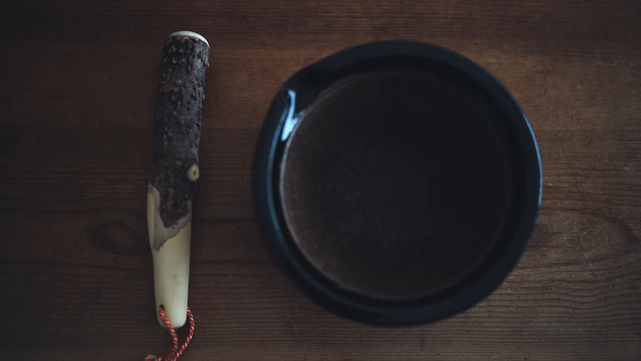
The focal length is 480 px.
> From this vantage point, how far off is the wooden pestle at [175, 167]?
Around 30.7 cm.
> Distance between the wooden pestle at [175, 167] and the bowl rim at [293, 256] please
Looks like 9.7 cm.
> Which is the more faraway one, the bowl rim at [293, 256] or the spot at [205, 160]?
The spot at [205, 160] is more distant.
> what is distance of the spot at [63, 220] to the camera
Around 33.8 cm.
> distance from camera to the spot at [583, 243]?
It's about 34.2 cm away.
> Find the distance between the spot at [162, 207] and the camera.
Its depth is about 30.7 cm.
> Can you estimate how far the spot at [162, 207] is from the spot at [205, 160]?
Just about 4.9 cm.
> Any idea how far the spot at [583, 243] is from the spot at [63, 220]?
My estimate is 36.6 cm.
